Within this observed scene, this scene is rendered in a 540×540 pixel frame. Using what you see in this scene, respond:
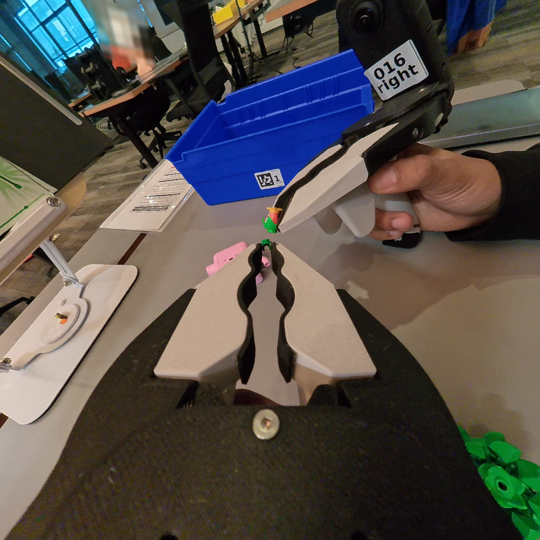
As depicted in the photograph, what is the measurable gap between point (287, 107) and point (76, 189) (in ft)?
1.232

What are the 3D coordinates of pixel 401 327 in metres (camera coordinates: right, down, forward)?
(0.114, 0.050, 0.196)

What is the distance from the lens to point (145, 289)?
33.8 cm

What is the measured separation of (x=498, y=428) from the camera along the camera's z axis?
0.472 ft

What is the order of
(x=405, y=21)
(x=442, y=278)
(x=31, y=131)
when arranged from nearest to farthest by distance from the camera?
(x=405, y=21)
(x=442, y=278)
(x=31, y=131)

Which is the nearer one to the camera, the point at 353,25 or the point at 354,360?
the point at 354,360

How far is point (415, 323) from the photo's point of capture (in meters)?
0.194

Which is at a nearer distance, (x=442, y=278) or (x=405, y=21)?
(x=405, y=21)

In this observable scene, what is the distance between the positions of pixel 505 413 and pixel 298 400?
13.7 cm

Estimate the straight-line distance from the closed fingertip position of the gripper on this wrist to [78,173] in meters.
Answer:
0.308

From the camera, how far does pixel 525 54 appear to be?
1554 mm

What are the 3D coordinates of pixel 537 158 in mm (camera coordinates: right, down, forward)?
(199, -83, 169)

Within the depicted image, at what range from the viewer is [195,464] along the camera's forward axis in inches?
1.74

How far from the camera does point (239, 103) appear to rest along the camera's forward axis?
1.449 ft

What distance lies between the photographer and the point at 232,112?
452 mm

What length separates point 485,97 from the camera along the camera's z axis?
1.094ft

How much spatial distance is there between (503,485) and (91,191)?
12.461ft

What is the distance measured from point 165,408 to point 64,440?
295 mm

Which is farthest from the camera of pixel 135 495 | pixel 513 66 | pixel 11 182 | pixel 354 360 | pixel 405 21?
pixel 513 66

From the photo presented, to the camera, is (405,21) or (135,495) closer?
(135,495)

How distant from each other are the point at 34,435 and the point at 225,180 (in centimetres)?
39.0

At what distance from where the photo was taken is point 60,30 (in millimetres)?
4386

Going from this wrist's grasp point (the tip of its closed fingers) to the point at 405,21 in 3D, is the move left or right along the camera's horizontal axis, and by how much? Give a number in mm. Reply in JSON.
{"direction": "right", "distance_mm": 89}

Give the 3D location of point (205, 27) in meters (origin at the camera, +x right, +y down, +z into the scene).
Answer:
(-0.468, -1.768, 1.649)

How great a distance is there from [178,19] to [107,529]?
3806 mm

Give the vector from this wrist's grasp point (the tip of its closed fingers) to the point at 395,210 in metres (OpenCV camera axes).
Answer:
(0.107, -0.036, 0.041)

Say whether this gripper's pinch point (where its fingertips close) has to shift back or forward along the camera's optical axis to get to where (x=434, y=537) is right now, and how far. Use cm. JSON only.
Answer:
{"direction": "back", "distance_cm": 11.6}
